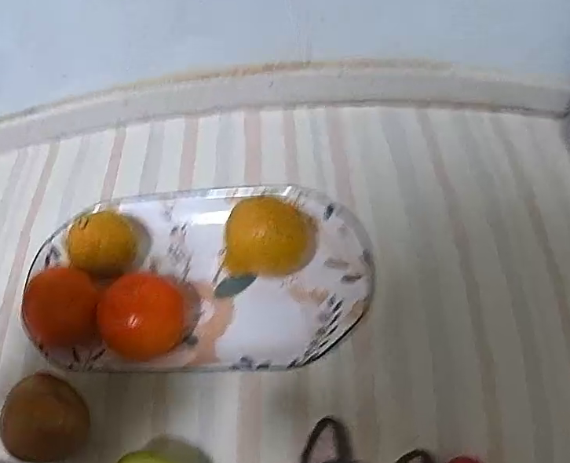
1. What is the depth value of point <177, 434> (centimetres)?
31.1 centimetres
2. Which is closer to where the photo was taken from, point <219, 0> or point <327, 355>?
point <327, 355>
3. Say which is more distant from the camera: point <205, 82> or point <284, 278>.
point <205, 82>
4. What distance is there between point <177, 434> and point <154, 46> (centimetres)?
36.2 centimetres
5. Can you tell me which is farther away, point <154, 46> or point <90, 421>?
point <154, 46>
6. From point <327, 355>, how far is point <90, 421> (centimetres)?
18.3 centimetres
